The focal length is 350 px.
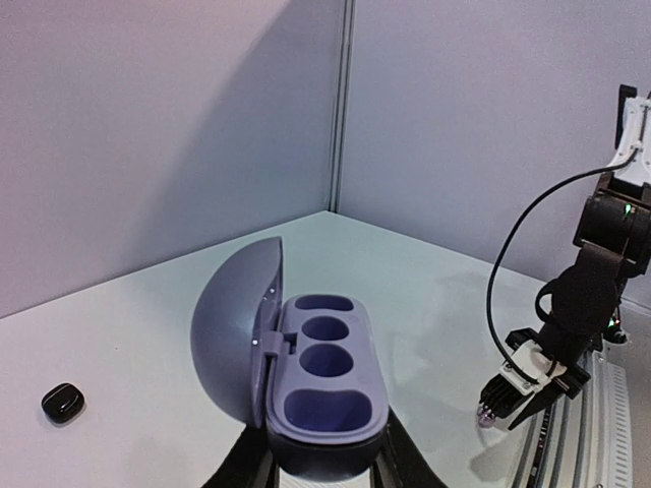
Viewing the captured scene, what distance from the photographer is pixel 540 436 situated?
0.317 m

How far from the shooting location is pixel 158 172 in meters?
0.616

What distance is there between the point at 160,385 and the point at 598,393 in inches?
24.25

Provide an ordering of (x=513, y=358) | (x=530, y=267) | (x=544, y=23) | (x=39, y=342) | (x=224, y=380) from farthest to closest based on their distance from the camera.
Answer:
(x=530, y=267) > (x=544, y=23) > (x=39, y=342) > (x=513, y=358) > (x=224, y=380)

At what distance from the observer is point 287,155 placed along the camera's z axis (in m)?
0.898

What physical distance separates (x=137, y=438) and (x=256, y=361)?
0.339m

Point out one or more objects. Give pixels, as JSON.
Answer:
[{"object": "open charging case", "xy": [326, 375]}]

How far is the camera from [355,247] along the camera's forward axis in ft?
2.714

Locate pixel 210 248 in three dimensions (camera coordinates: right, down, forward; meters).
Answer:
(-0.253, 0.021, 0.750)

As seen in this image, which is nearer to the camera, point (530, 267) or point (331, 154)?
point (530, 267)

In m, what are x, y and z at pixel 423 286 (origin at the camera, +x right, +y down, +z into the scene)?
(0.202, 0.094, 0.671)

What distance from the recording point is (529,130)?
2.310ft

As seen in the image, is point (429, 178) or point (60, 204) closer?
point (60, 204)

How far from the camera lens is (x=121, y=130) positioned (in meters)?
0.527

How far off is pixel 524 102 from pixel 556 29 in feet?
0.679

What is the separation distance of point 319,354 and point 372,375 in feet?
0.051

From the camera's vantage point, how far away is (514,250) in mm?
804

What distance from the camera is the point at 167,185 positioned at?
641 millimetres
